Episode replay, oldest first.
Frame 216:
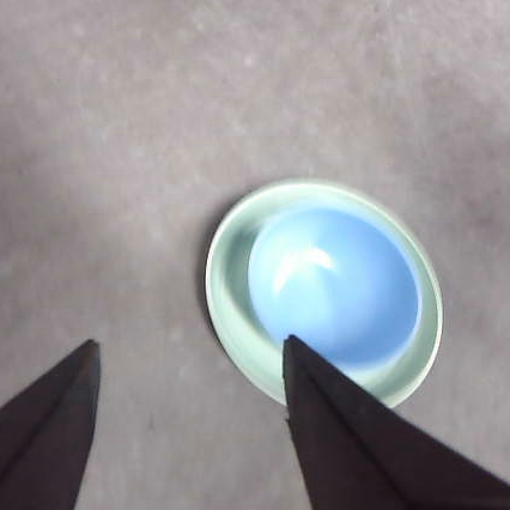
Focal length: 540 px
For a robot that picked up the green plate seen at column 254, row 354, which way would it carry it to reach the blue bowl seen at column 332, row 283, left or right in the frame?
right
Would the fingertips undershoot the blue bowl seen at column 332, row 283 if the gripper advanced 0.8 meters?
Nope
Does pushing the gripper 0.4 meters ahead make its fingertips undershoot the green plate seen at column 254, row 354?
Nope
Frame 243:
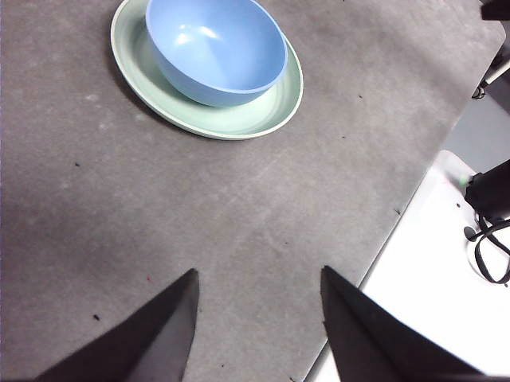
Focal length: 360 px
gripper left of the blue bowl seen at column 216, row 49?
Nope
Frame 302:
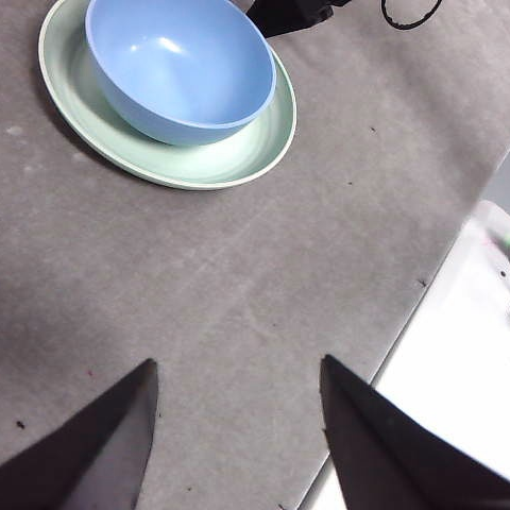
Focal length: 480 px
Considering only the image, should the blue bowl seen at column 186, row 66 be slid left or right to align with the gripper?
right
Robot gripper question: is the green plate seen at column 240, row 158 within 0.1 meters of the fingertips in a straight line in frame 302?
Nope
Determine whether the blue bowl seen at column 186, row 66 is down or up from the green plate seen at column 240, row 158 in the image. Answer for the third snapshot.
up
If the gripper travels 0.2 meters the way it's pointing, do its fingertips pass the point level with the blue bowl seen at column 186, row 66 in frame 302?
Nope
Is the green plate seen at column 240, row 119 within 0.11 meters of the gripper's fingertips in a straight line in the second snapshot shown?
Nope
